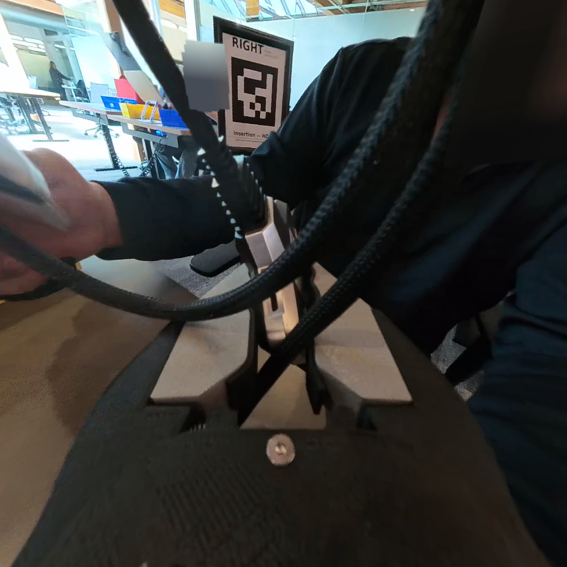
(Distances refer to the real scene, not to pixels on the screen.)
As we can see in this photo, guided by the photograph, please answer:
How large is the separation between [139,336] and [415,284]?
334 millimetres

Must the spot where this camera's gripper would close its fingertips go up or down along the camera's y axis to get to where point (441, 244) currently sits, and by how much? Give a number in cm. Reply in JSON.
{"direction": "up", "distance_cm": 3.5}

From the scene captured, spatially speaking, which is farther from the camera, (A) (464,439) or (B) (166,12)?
(B) (166,12)

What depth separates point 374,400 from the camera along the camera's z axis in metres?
0.063

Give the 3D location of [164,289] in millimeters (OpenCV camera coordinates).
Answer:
(-148, 8, 295)

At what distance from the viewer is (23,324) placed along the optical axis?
0.766 ft

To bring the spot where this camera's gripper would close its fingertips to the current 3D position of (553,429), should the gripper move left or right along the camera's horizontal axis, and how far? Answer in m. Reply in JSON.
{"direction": "right", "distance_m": 0.154}

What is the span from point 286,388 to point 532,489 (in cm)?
14.9

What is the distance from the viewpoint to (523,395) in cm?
16.4

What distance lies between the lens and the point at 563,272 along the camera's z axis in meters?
0.218

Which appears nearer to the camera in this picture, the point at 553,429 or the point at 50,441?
the point at 553,429

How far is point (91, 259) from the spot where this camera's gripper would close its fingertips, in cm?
32.3

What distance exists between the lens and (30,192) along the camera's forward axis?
0.079 meters

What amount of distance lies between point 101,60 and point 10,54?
1.510 metres

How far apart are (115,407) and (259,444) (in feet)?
0.130

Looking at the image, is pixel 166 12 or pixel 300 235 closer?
pixel 300 235

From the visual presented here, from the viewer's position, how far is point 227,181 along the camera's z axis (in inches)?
3.22

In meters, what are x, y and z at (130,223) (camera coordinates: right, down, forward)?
(-0.149, -0.058, 0.231)

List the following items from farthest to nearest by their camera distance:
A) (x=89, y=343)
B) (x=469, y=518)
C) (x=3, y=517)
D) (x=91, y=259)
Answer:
(x=91, y=259) > (x=89, y=343) > (x=3, y=517) > (x=469, y=518)

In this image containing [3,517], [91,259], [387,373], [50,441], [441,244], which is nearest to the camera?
[387,373]

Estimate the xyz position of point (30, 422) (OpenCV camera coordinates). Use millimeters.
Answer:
(-179, 98, 168)

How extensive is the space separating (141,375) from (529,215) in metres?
0.368

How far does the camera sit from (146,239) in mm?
252

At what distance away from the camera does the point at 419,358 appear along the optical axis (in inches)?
2.93

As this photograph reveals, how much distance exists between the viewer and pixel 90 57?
412.3cm

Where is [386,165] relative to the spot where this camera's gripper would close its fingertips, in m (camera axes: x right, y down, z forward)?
(0.135, -0.140, 0.159)

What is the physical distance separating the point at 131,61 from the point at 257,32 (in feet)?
6.396
